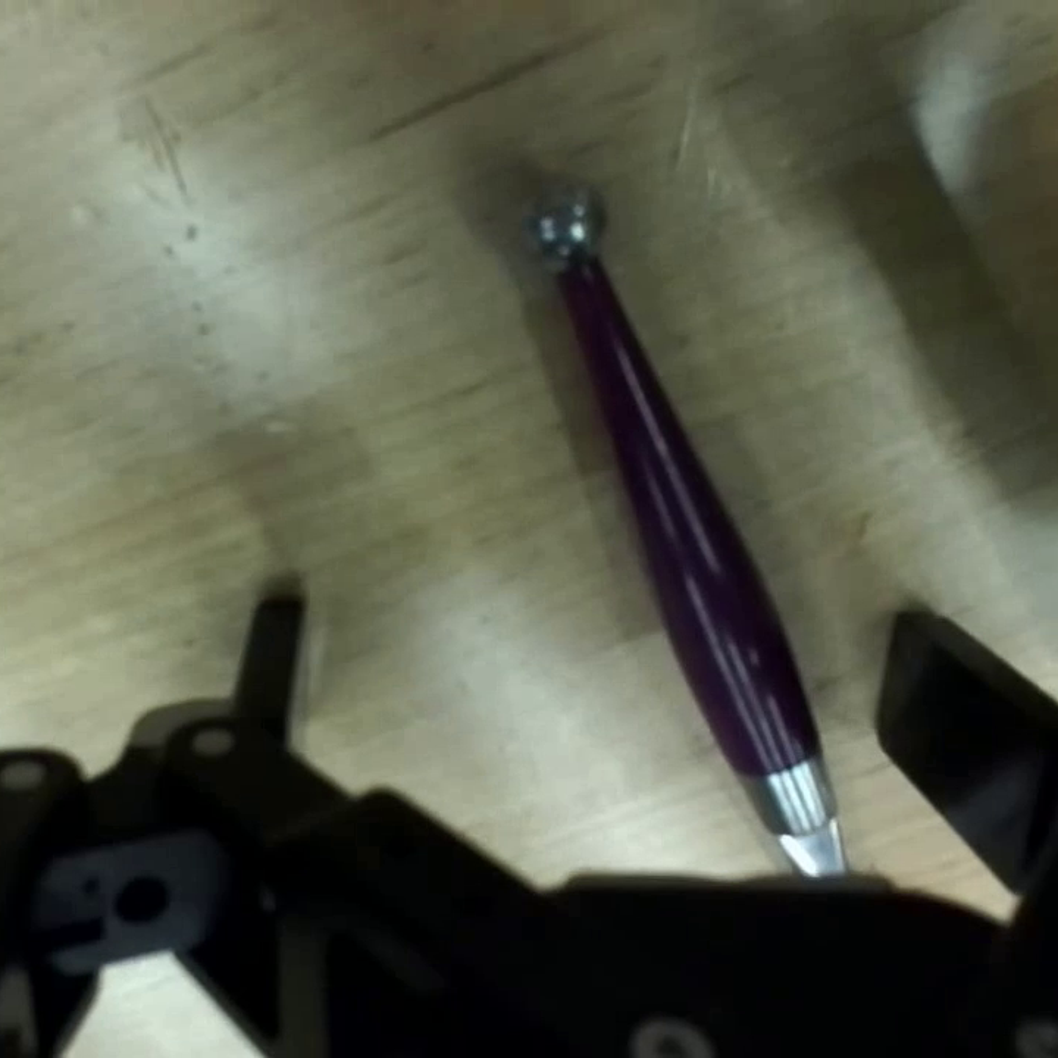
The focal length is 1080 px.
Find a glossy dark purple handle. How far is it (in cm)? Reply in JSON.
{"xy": [698, 573], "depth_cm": 14.2}
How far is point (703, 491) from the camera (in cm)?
13.9
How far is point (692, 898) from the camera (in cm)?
9.5
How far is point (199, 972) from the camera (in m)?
0.113
